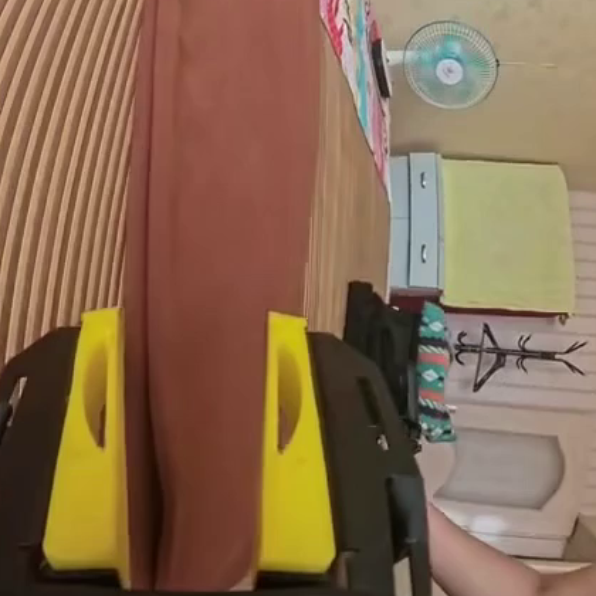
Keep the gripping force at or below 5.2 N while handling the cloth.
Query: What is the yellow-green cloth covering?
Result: It is draped over the piece of furniture next to the pale blue drawers.
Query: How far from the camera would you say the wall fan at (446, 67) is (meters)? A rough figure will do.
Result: Approx. 1.3 meters.
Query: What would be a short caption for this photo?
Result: Yellow-tipped gripper over brown fabric
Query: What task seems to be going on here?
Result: Handling or folding a piece of cloth
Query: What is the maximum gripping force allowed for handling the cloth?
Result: The maximum gripping force allowed is 5.2 N.
